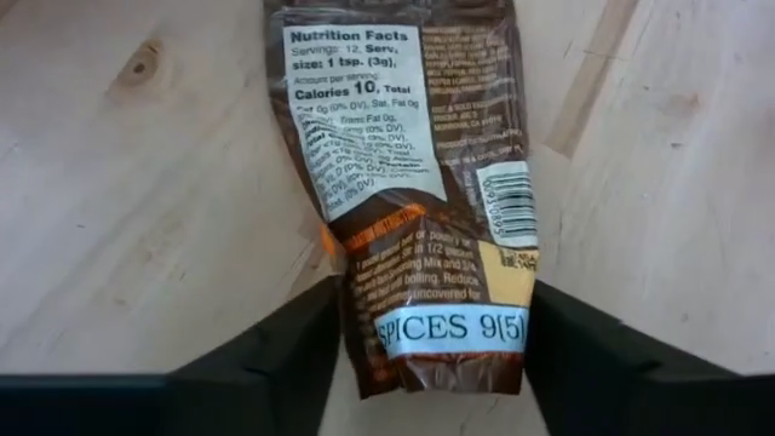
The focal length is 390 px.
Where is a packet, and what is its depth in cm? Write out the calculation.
Pixel: (394, 73)
Edge pixels: (315, 203), (529, 184)
Span in the image = √((529 − 315)² + (203 − 184)²) = 215 px
Real span ≈ 5.2 cm
Depth = focal length × real span / span in the image = 390 × 5.2 / 215 = 9.4 cm
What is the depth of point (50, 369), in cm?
9.6
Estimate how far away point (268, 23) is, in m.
0.111
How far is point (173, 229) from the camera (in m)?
0.106
